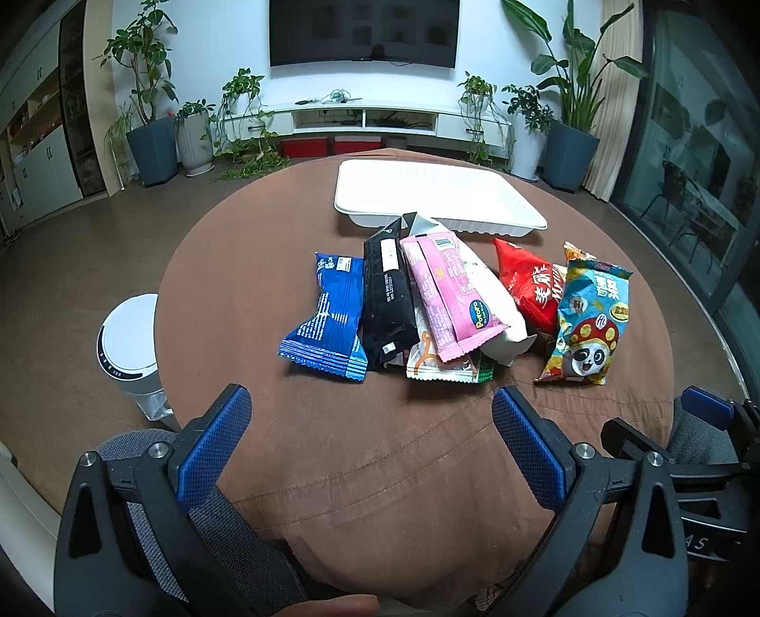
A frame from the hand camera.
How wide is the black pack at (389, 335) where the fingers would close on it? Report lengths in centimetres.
around 4.0 centimetres
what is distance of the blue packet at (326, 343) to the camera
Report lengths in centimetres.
around 22.7 centimetres
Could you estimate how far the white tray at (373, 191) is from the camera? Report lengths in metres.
around 0.457 metres
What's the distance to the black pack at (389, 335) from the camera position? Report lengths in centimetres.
around 22.3 centimetres
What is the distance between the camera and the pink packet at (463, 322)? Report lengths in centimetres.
around 20.2 centimetres
